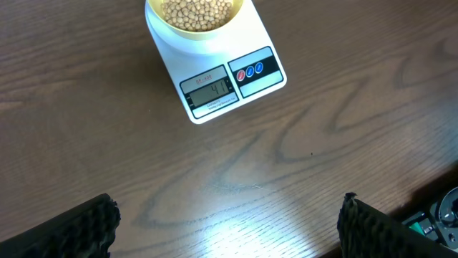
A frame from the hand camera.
Q1. Checking: how far is the bowl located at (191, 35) from my camera right now? Use a full sentence.
A1. The camera is separated from the bowl by 26.8 cm.

Q2. Measured only along the gripper's pointing direction, how far away from the fingertips is the display? Use a full sentence.
A2. Projected onto the approach axis, the distance from the fingertips to the display comes to 24.3 cm.

Q3. distance from fingertips to the scale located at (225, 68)? Use a full sentence.
A3. The gap between the jaw tips and the scale is about 25.8 cm.

Q4. What's the sideways correction so the jaws line up with the bowl? Use a full sentence.
A4. Relative to the jaws, the side-to-side position of the bowl is 4.6 cm left.

Q5. Would the jaws have to travel up or down in the wrist-cam image to be aimed directly at the bowl? Use a full sentence.
A5. Judging by the wrist camera, the tool tip reaches alignment with the bowl by moving up.

Q6. Find the left/right offset of the display relative to the tips of the gripper. Use a full sentence.
A6. To be in line with the display, the fingertips should slide 2.4 cm left.

